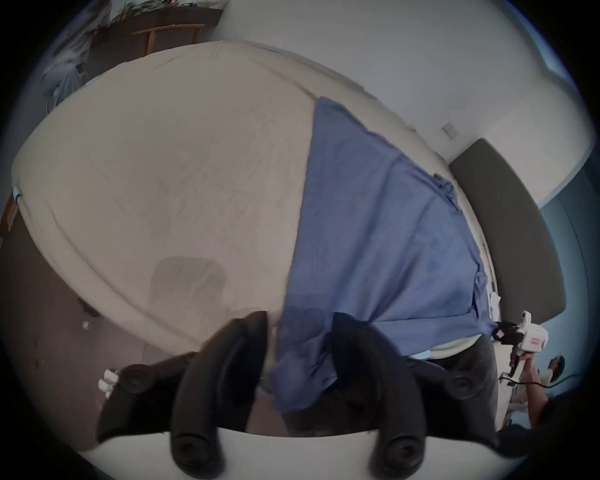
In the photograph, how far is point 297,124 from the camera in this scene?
0.220 m

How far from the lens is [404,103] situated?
914 millimetres

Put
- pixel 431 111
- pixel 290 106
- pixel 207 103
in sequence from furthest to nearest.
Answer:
pixel 431 111
pixel 290 106
pixel 207 103

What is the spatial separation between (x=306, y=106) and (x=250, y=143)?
0.183 m

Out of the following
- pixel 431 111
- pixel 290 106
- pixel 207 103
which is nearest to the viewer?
pixel 207 103

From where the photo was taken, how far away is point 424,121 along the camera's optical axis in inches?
38.41

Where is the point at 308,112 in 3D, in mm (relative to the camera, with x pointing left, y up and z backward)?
(-13, 221, -255)

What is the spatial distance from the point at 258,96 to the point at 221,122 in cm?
11.1

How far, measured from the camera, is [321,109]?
27.9 cm

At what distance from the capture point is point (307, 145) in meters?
0.208

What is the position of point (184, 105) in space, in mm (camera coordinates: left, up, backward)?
(145, 168, -148)

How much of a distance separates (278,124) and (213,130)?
87 mm

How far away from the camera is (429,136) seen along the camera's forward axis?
41.90 inches

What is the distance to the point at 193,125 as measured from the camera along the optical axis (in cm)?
14.4

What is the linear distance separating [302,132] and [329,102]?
19.1cm

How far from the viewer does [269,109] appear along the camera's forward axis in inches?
8.20

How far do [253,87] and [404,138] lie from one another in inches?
24.84

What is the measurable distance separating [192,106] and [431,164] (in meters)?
0.919

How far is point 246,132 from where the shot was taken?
17.0 cm

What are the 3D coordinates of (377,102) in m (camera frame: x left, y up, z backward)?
(-0.454, 0.811, -0.775)

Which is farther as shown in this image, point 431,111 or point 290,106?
point 431,111

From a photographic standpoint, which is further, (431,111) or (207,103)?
(431,111)
